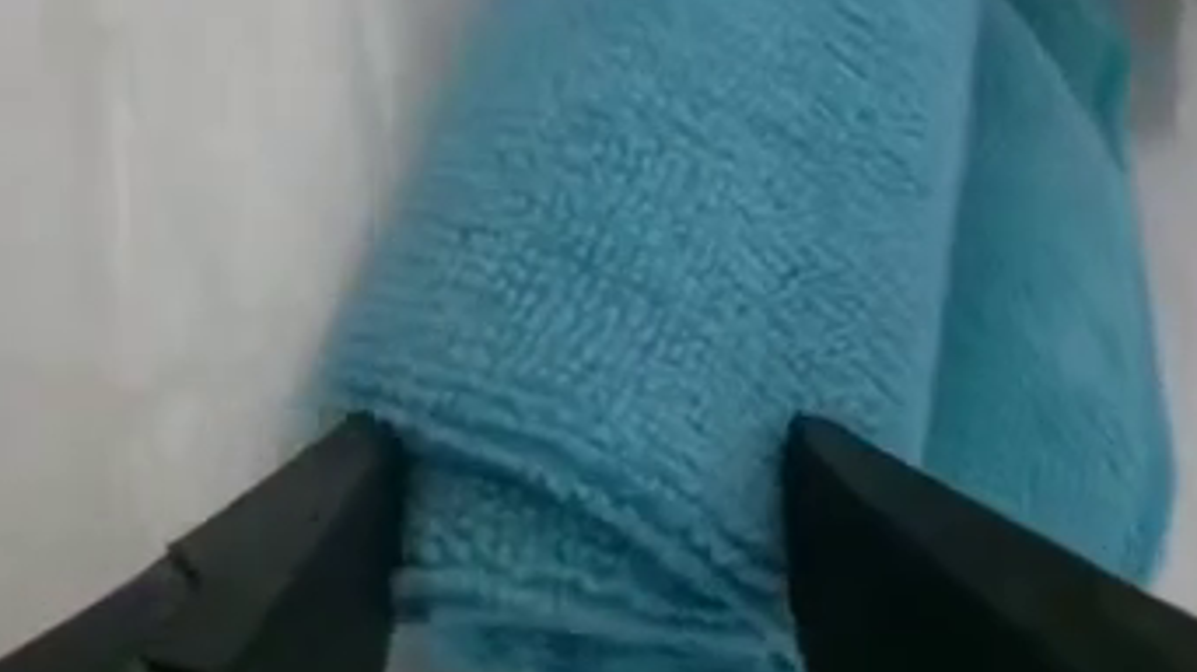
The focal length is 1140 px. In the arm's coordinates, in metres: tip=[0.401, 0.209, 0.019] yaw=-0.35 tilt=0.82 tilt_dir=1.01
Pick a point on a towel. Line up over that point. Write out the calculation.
Towel: at (761, 215)
Going straight down, the gripper lands at: (600, 450)
Error right in the image ≈ 0.015 m
Error up in the image ≈ 0.021 m
Image right, in the arm's axes = (cos(yaw), sin(yaw)) = (cos(-0.35), sin(-0.35)) = (0.939, -0.343)
Image up, in the arm's axes = (-sin(yaw), cos(yaw)) = (0.343, 0.939)
Move = error right × image right + error up × image up = 0.015 × (0.939, -0.343) + 0.021 × (0.343, 0.939) = (0.021, 0.015) m
Goal = tip + move = (0.401, 0.209) + (0.021, 0.015) = (0.422, 0.224) m
Distance to move = √(0.021² + 0.015²) = 0.026 m
Already lined up (within 0.02 m)? 0.026 ≥ 0.02, so no
